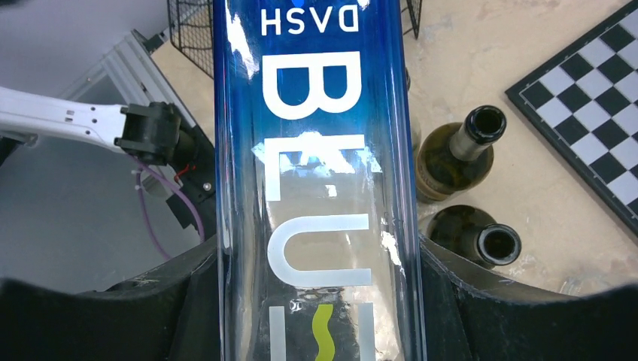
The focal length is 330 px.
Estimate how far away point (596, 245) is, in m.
0.468
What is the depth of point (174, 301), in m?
0.087
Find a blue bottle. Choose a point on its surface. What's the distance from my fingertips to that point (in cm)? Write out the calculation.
Where the fingertips would meet: pixel (320, 243), depth ≈ 14.8 cm
Blue bottle: pixel (320, 278), depth ≈ 9.4 cm
Ahead = object depth - fingertip depth = 9.4 - 14.8 = -5.4 cm
Right of the fingertips ≈ 0.0 cm
Down from the fingertips ≈ 0.1 cm
Distance = √(ahead² + right² + down²) = √((-5.4)² + 0.0² + 0.1²) = 5.4 cm
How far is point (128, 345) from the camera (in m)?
0.068
